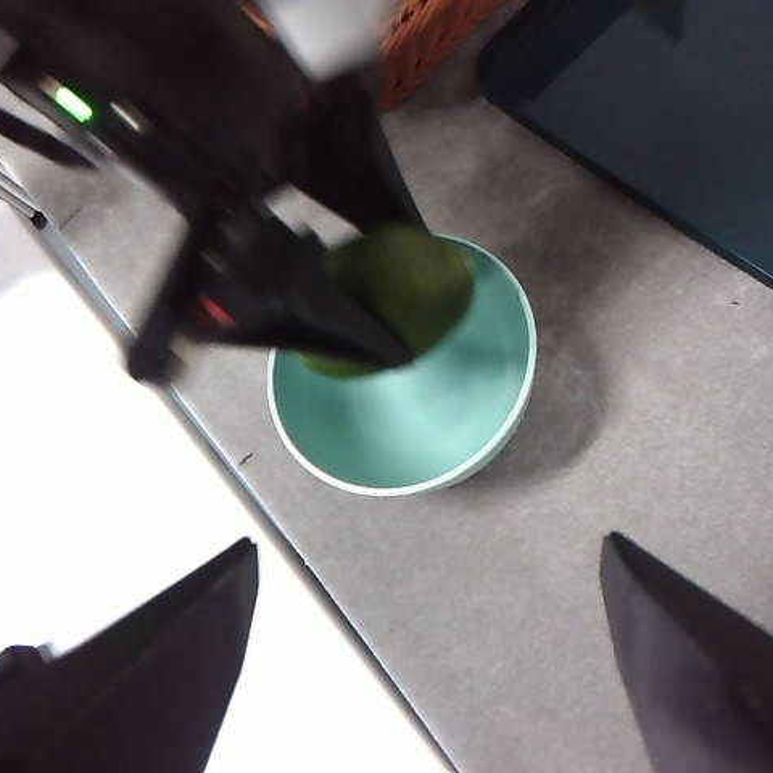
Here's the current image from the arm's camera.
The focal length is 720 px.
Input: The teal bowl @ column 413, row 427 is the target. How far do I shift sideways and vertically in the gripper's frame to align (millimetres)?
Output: left 8 millimetres / down 73 millimetres
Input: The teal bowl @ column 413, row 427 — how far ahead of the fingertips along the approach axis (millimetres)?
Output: 213 millimetres
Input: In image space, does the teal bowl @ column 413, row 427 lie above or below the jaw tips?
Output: above
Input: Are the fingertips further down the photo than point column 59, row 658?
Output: no
